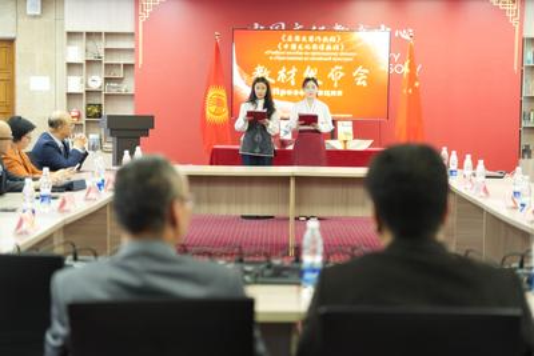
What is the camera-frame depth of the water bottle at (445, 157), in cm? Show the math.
Edges: (444, 146), (447, 166)
Physical size parallel to the image plane ≈ 17.7 cm
Size in the image = √((447 − 444)² + (166 − 146)²) = 20 px
Focal length ≈ 1040 px
Distance = focal length × physical size ÷ size in the image = 1040 × 17.7 ÷ 20 = 920.4 cm
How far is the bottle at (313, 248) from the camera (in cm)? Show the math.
Edges: (312, 218), (312, 286)
Physical size parallel to the image plane ≈ 21.5 cm
Size in the image = 286 − 218 = 68 px
Distance = focal length × physical size ÷ size in the image = 1040 × 21.5 ÷ 68 = 328.8 cm
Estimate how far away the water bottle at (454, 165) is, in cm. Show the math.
Edges: (454, 150), (452, 178)
Physical size parallel to the image plane ≈ 21.9 cm
Size in the image = √((454 − 452)² + (178 − 150)²) = 28 px
Distance = focal length × physical size ÷ size in the image = 1040 × 21.9 ÷ 28 = 813.4 cm
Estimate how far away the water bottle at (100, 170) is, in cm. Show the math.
Edges: (99, 153), (100, 192)
Physical size parallel to the image plane ≈ 25.3 cm
Size in the image = √((100 − 99)² + (192 − 153)²) = 39 px
Distance = focal length × physical size ÷ size in the image = 1040 × 25.3 ÷ 39 = 674.7 cm
